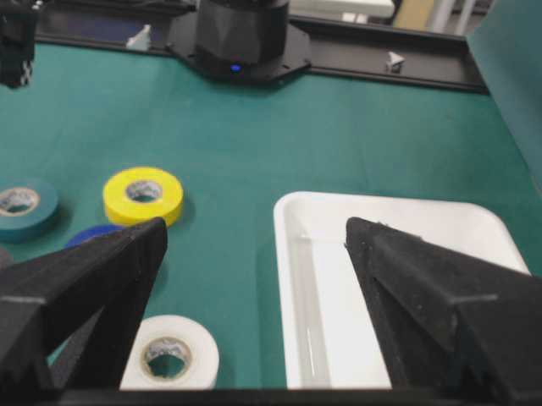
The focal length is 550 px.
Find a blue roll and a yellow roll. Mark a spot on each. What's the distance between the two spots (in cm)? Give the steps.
Blue roll: at (29, 200), depth ~ 49.3 cm
Yellow roll: at (141, 194), depth ~ 52.8 cm
Difference across the image ~ 9.3 cm
Depth difference = 52.8 - 49.3 = 3.5 cm
Total distance = sqrt(difference across the image**2 + depth difference**2) = sqrt(9.3**2 + 3.5**2) = 9.9 cm
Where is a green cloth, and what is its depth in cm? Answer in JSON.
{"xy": [98, 113], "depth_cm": 63.4}
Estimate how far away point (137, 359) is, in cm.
38.1
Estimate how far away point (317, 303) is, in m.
0.461
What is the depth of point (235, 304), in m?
0.451
